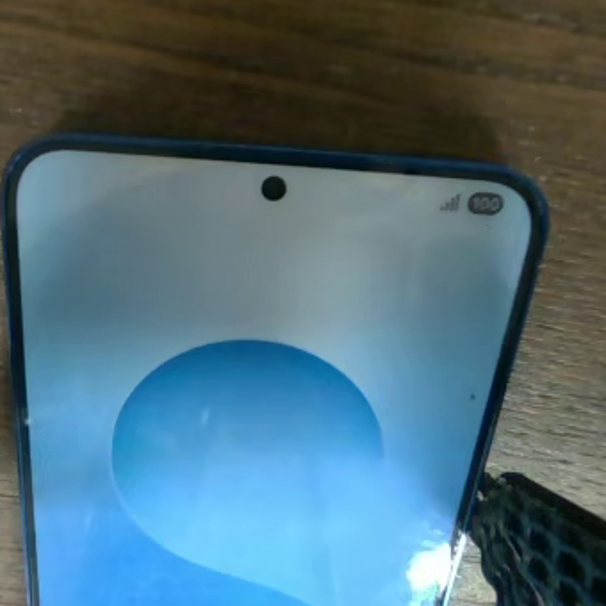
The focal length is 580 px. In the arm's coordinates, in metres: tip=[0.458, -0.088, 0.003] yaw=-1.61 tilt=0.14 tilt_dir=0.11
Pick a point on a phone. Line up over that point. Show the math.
Phone: at (270, 293)
Going straight down, the gripper lands at: (217, 493)
Gap right in the picture ≈ 0.008 m
Gap up in the picture ≈ 0.035 m
Picture right, in the arm's axes = (cos(yaw), sin(yaw)) = (cos(-1.61), sin(-1.61)) = (-0.039, -0.999)
Picture up, in the arm's axes = (-sin(yaw), cos(yaw)) = (0.999, -0.039)
Move = gap right · picture right + gap up · picture up = 0.008 · (-0.039, -0.999) + 0.035 · (0.999, -0.039) = (0.035, -0.009) m
Goal = tip + move = (0.458, -0.088) + (0.035, -0.009) = (0.493, -0.097) m
Distance to move = √(0.035² + (-0.009)²) = 0.036 m
Lined up to begin with (within 0.02 m)? 0.036 ≥ 0.02, so no
